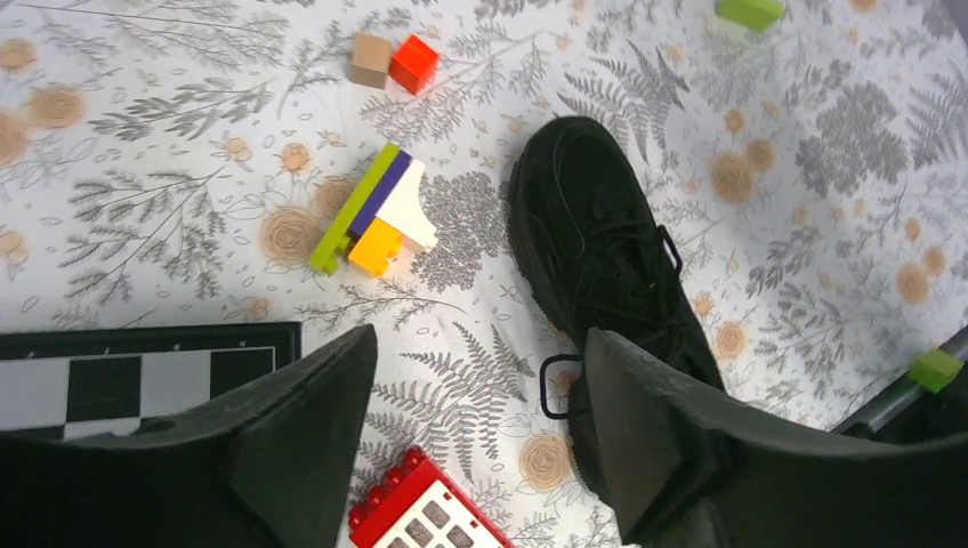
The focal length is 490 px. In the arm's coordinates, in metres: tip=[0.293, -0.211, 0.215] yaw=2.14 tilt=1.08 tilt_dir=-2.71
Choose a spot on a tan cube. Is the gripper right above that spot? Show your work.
Tan cube: at (370, 59)
Where the gripper would land: (407, 357)
Error right in the image ≈ -0.036 m
Error up in the image ≈ 0.200 m
Image right, in the arm's axes = (cos(yaw), sin(yaw)) = (cos(2.14), sin(2.14)) = (-0.539, 0.842)
Image up, in the arm's axes = (-sin(yaw), cos(yaw)) = (-0.842, -0.539)
Move = error right * image right + error up * image up = -0.036 * (-0.539, 0.842) + 0.200 * (-0.842, -0.539) = (-0.149, -0.138) m
New position = tip + move = (0.293, -0.211) + (-0.149, -0.138) = (0.144, -0.349) m
Length of the move = sqrt((-0.149)^2 + (-0.138)^2) = 0.203 m
Lined up (within 0.02 m)? 0.203 >= 0.02, so no
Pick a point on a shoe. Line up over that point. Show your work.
Shoe: at (605, 251)
Where the gripper would land: (407, 357)
Error right in the image ≈ 0.111 m
Error up in the image ≈ 0.063 m
Image right, in the arm's axes = (cos(yaw), sin(yaw)) = (cos(2.14), sin(2.14)) = (-0.539, 0.842)
Image up, in the arm's axes = (-sin(yaw), cos(yaw)) = (-0.842, -0.539)
Move = error right * image right + error up * image up = 0.111 * (-0.539, 0.842) + 0.063 * (-0.842, -0.539) = (-0.113, 0.060) m
New position = tip + move = (0.293, -0.211) + (-0.113, 0.060) = (0.180, -0.151) m
Length of the move = sqrt((-0.113)^2 + 0.060^2) = 0.128 m
Lined up already (within 0.02 m)? 0.128 >= 0.02, so no
